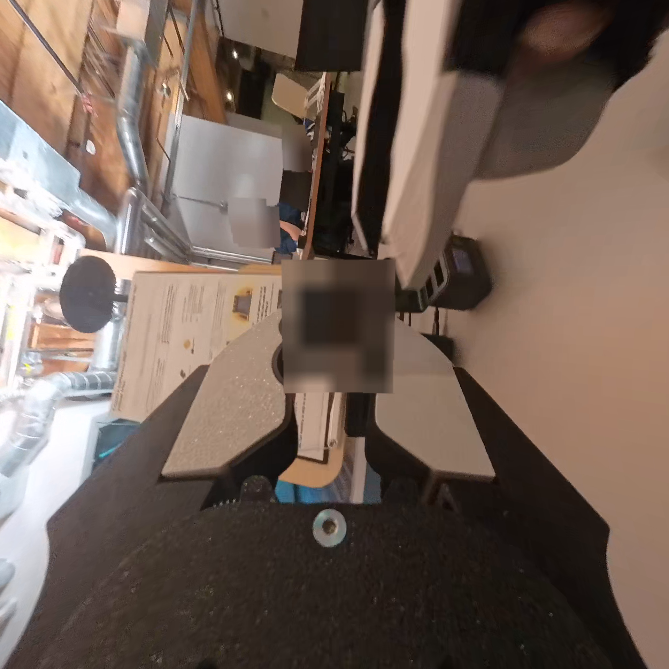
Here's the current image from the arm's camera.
Answer this for the image: the surface at [332, 170] closer to the camera than the surface at [444, 93]? (yes/no) no
Of the surface at [165, 173] and the surface at [3, 88], is the latter farther from the camera? (yes/no) no
The surface at [251, 656] is it farther from camera than the surface at [111, 14]? (yes/no) no
Depth to the surface at [32, 237], please. Round it. around 7 ft
